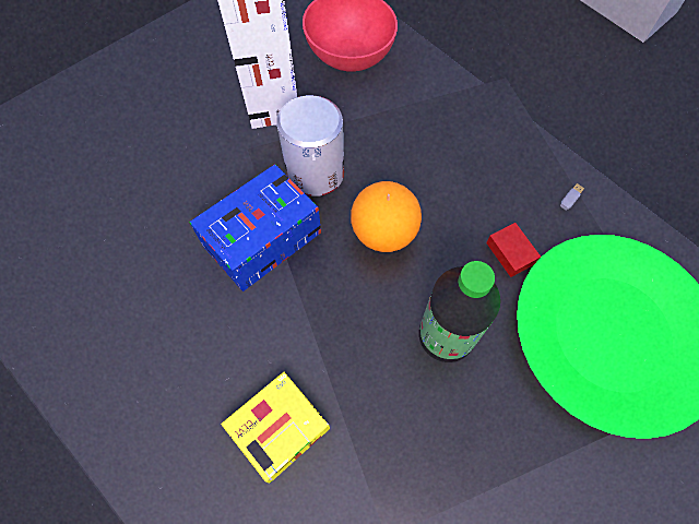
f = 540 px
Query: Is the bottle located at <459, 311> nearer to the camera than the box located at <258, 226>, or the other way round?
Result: the bottle
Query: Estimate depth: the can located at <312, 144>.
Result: approximately 595 mm
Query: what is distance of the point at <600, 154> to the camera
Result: approximately 1548 mm
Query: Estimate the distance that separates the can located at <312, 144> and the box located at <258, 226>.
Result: approximately 109 mm
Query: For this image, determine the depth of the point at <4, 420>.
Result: approximately 1252 mm
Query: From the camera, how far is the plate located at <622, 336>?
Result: approximately 606 mm
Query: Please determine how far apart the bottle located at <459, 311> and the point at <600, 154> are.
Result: approximately 1301 mm
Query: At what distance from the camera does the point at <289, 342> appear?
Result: approximately 613 mm
